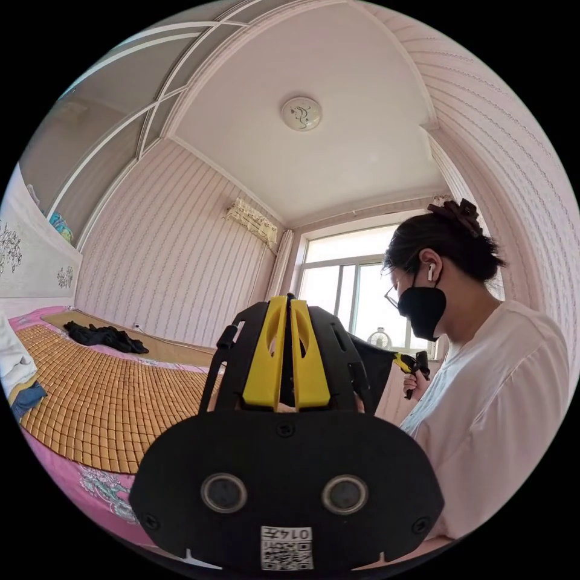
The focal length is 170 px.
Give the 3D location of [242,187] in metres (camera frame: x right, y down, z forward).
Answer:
(-0.937, -2.064, 2.767)

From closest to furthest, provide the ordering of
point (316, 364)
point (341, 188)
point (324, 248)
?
point (316, 364) < point (341, 188) < point (324, 248)

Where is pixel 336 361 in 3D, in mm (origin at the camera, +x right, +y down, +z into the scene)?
(21, 31, 75)

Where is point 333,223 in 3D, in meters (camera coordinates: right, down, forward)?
(0.817, -1.425, 3.082)

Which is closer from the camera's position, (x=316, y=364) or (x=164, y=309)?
(x=316, y=364)

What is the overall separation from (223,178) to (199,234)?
120.0cm

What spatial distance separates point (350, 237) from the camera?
3.133 m

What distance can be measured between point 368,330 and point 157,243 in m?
3.260

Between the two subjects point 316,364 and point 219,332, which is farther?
point 219,332

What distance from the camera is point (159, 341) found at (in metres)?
1.659

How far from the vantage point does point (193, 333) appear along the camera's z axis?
230.2 cm

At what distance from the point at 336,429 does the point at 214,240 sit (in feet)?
9.683

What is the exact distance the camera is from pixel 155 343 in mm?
1500

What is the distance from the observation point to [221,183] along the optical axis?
2.489 m

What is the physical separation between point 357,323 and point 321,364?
2627mm

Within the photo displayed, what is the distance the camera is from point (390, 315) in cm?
221.3

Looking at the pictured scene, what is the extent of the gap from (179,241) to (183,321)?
118.4cm

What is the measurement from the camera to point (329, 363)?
0.074 meters

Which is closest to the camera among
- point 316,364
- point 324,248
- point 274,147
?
point 316,364

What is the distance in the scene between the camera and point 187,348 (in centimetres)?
184.4

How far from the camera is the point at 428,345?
1.729 metres

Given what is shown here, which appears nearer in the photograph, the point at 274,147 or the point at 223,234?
the point at 274,147

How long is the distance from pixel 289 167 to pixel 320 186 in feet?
2.089
